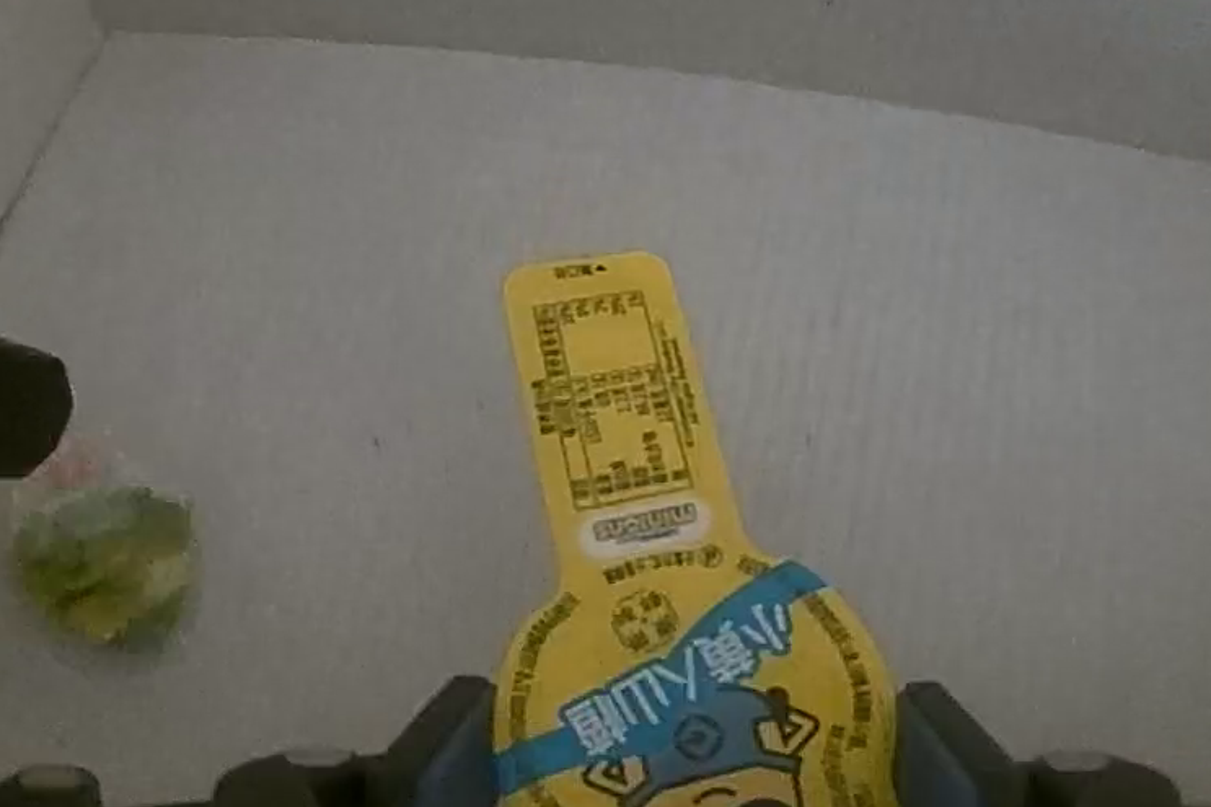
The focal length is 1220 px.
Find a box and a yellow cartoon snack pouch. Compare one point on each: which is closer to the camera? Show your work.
Box: at (1048, 61), depth ≈ 22.6 cm
Yellow cartoon snack pouch: at (695, 723), depth ≈ 14.1 cm
Depths: 14.1 < 22.6
Answer: yellow cartoon snack pouch
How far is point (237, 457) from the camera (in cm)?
21.4
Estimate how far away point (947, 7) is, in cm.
22.0
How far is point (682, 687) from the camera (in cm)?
14.2
